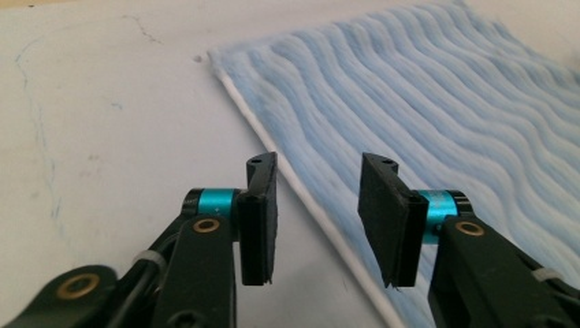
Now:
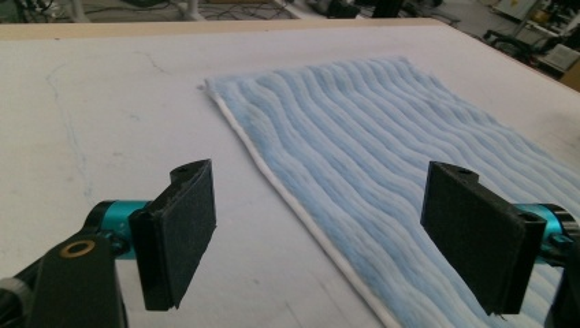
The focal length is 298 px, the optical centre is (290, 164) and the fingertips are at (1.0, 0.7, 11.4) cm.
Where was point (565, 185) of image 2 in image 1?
out of view
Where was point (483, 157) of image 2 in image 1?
[565, 134]
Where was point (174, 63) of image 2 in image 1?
[169, 30]
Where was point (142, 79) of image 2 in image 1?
[129, 54]
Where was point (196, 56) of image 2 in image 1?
[197, 19]
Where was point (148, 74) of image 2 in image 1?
[136, 45]
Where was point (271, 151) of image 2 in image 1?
[291, 144]
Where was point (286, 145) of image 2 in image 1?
[310, 136]
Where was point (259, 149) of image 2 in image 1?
[277, 143]
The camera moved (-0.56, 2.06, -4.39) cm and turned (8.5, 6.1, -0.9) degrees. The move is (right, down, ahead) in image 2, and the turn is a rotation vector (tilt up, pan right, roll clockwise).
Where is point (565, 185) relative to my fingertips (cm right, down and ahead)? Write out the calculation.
Match in image 1: out of view, so can't triangulate
Depth by eye ≈ 25.2 cm
Right of the camera ≈ 23.5 cm
Down from the camera ≈ 1.8 cm
From the fingertips = (right, down, depth) - fingertips = (23.5, 1.8, 25.2) - (1.0, 0.7, 11.4) = (22.5, 1.1, 13.8) cm
Between the fingers? no
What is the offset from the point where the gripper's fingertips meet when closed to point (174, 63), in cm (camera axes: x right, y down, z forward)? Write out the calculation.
Match in image 1: (169, 30)
Lens distortion: small
Corrected for the turn = (169, 30) rotated by (-8.5, -6.1, 0.9) degrees = (140, 73)
Disparity in x = 140 - 174 = -34 px
Pixels from centre = 140 - 290 = -150 px
Depth = (focal length * move right - pixels from centre * move ahead) / disparity = (298 * (-0.56) - (-150) * (-4.39)) / (-34) = (-166.88 - 658.5) / (-34) = -825.38 / (-34) = 24.3 cm
Right of the camera = (x - centre x) * depth / focal length = (174 - 290) * 24.3 / 298 = -9.5 cm
Down from the camera = (y - centre y) * depth / focal length = (63 - 164) * 24.3 / 298 = -8.2 cm
From the fingertips = (right, down, depth) - fingertips = (-9.5, -8.2, 24.3) - (1.0, 0.7, 11.4) = (-10.5, -8.9, 12.9) cm
Between the fingers? no
